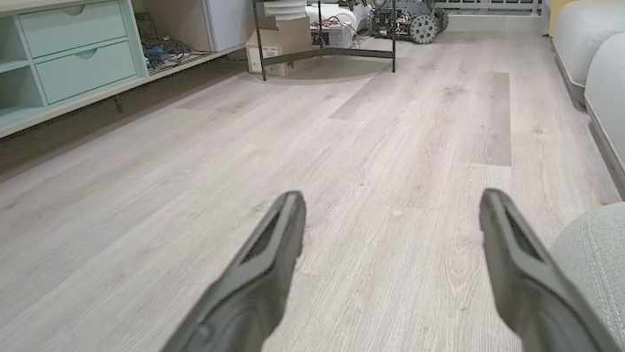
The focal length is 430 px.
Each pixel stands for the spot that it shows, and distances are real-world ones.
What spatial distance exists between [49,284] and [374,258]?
2.248ft

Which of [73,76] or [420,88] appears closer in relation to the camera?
[73,76]

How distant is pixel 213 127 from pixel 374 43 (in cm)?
175.3

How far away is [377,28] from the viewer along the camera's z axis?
3467 millimetres

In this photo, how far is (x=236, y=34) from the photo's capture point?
2416mm

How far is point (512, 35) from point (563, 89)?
152.2cm

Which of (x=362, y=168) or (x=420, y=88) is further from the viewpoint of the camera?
(x=420, y=88)

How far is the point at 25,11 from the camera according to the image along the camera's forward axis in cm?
145.0

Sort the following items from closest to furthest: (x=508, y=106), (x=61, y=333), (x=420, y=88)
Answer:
1. (x=61, y=333)
2. (x=508, y=106)
3. (x=420, y=88)

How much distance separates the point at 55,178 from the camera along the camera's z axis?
153.1 cm

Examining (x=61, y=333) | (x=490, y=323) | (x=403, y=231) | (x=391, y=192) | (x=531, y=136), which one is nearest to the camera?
(x=490, y=323)

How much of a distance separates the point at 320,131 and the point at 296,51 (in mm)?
1010

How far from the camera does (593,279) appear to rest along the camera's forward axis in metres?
0.377

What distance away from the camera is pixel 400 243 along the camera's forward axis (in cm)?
101.5

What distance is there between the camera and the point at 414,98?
6.437ft

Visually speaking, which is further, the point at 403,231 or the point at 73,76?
the point at 73,76

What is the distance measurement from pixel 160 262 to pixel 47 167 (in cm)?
81.0

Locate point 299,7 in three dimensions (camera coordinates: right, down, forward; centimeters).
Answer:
(-7.4, -96.5, 250.4)

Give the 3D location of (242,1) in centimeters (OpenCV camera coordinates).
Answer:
(-37.4, -94.2, 239.8)

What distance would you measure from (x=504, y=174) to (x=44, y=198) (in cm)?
133.5

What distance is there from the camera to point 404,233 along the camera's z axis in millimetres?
1046

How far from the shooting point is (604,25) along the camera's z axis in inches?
58.95

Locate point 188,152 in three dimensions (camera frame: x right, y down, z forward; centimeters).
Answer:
(-41.7, -8.4, 161.8)
